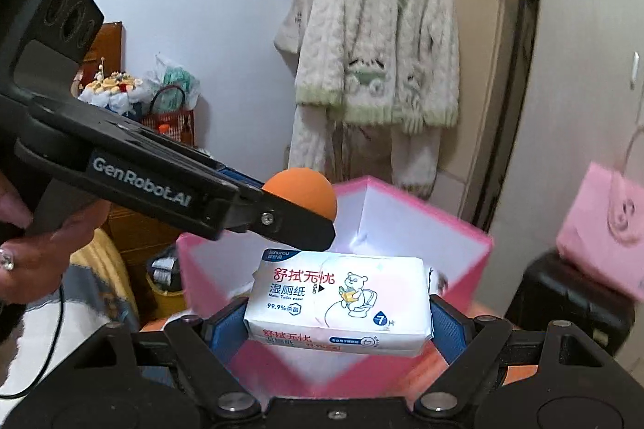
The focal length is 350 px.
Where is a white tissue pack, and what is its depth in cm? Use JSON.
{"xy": [322, 301], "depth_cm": 12.6}
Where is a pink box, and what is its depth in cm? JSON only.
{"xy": [379, 220], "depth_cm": 48.3}
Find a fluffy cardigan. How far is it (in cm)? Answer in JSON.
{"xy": [379, 60], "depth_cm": 87.3}
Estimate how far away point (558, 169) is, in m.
0.819
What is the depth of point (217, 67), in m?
1.228
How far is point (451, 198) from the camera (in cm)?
124.8
